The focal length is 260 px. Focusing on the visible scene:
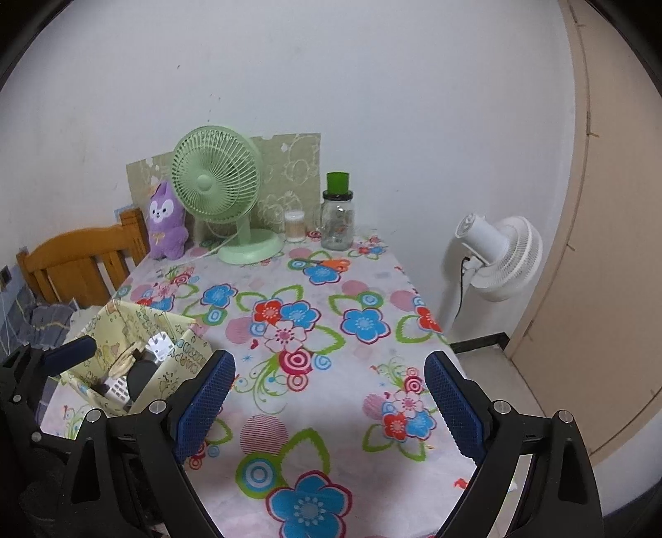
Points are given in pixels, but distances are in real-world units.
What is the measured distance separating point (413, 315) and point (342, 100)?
1.815ft

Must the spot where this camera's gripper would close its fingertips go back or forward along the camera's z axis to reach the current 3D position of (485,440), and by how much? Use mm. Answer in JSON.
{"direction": "back", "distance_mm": 71}

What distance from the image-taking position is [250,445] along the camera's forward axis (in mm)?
238

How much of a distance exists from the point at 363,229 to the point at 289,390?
0.55 m

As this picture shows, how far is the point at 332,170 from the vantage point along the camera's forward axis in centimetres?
64.9

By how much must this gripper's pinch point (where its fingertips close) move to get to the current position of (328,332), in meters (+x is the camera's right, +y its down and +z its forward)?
(-0.001, 0.040, 0.266)

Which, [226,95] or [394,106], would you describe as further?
[394,106]

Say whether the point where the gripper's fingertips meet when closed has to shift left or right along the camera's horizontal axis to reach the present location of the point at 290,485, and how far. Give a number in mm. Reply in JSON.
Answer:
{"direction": "left", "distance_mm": 41}

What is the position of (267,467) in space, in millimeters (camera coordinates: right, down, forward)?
(-66, 198, 217)

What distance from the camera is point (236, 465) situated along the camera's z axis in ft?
0.70

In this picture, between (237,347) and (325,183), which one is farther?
(325,183)

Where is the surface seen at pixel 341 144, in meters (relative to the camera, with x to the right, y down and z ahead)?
(0.033, -0.372, 0.609)

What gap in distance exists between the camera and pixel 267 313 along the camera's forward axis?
1.425ft

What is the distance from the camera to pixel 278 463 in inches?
8.75

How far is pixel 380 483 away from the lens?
202mm

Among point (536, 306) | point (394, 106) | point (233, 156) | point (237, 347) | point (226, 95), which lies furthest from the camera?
point (536, 306)

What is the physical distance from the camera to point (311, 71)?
0.48 metres

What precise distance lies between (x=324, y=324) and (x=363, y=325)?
0.207ft

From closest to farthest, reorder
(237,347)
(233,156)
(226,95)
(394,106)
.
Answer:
(237,347) < (233,156) < (226,95) < (394,106)

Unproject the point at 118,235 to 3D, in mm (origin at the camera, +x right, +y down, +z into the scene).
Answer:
(-674, -154, 598)

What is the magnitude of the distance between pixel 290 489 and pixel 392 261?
1.648 ft

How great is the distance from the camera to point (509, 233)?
2.024 ft

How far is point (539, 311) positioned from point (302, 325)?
3.934ft

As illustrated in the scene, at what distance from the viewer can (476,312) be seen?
1053mm

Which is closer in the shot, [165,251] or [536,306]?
[165,251]

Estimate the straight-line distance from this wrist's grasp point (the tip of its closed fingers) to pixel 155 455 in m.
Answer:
0.10

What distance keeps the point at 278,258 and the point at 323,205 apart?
16.7cm
